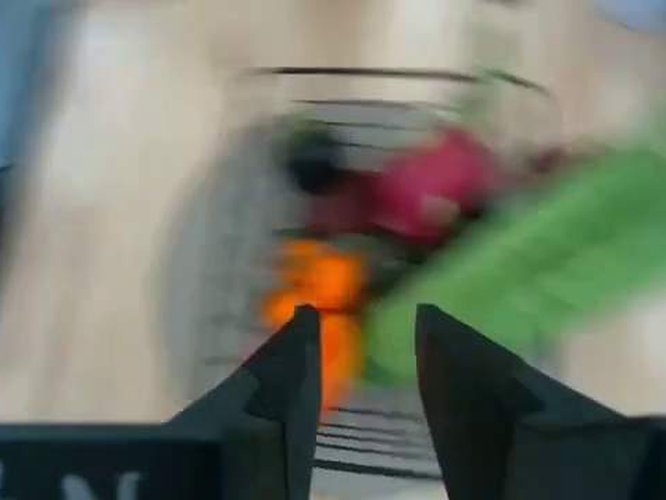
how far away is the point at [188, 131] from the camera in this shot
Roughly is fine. 0.48 metres
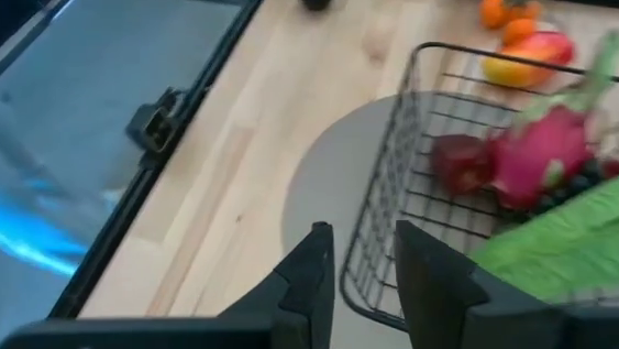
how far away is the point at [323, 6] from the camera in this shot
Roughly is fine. 0.59 metres
